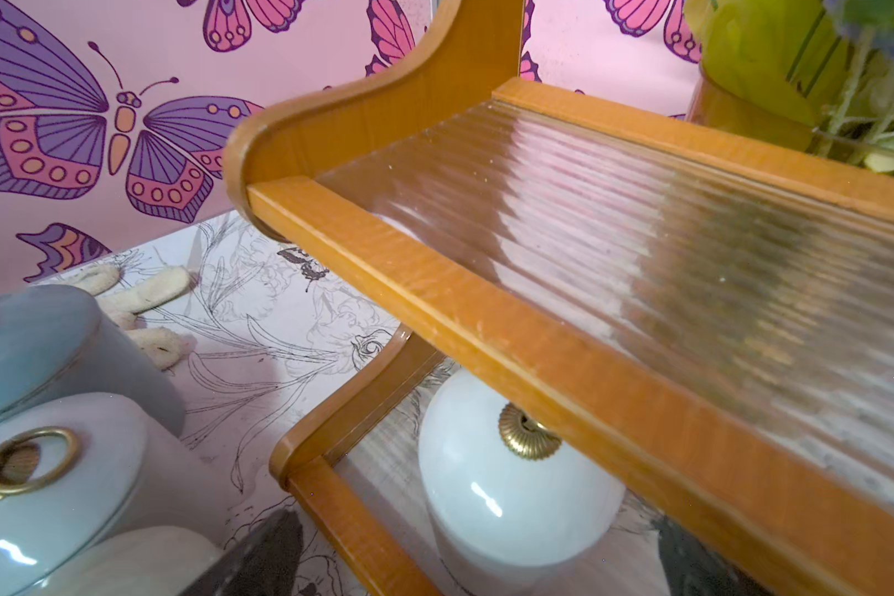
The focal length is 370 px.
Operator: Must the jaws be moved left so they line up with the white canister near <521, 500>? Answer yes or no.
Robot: No
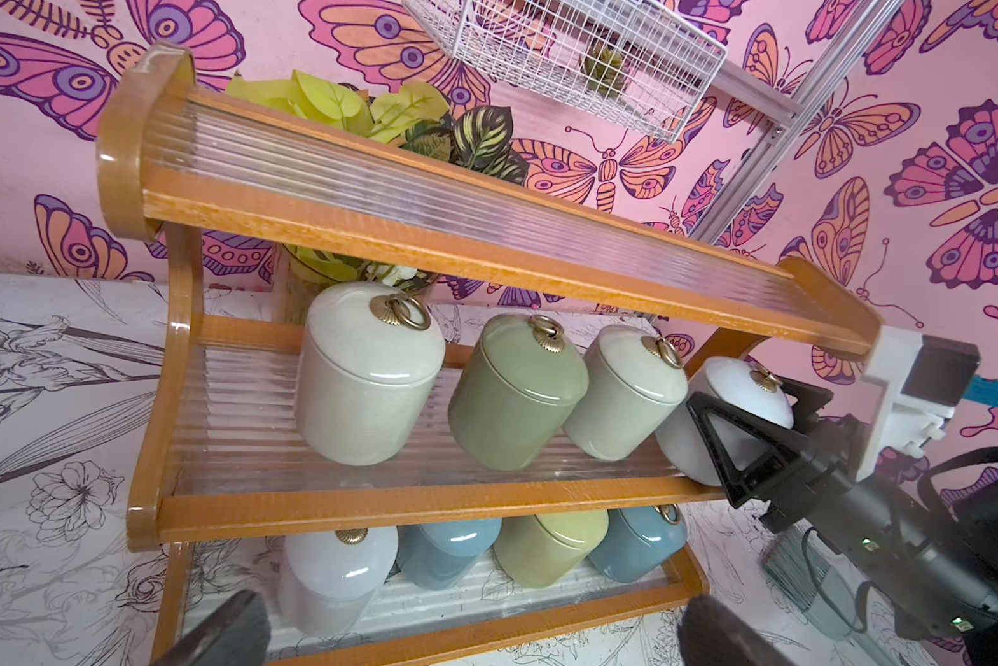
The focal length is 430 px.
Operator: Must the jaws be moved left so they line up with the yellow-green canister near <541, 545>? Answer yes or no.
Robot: No
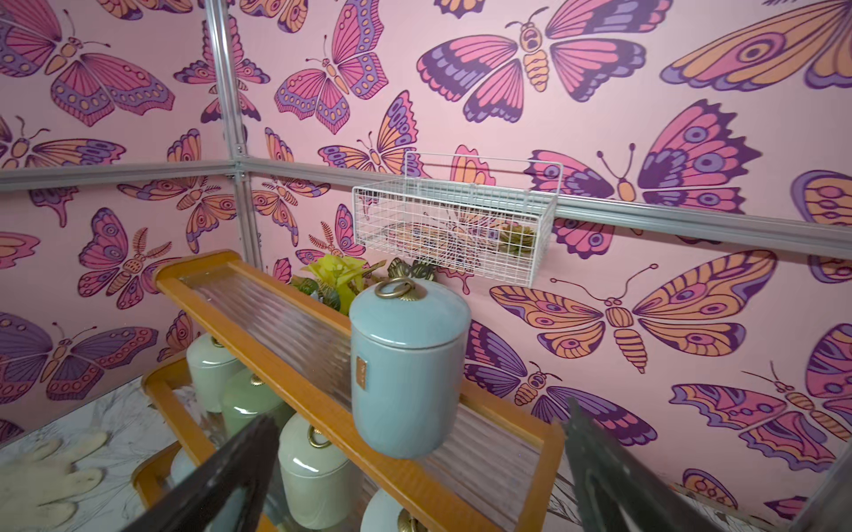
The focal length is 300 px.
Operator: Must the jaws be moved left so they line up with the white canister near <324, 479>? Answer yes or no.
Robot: Yes
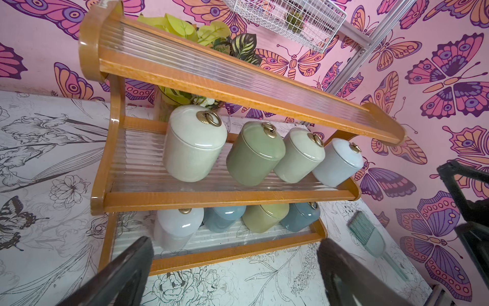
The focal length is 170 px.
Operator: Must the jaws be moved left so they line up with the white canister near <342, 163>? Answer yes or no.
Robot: No
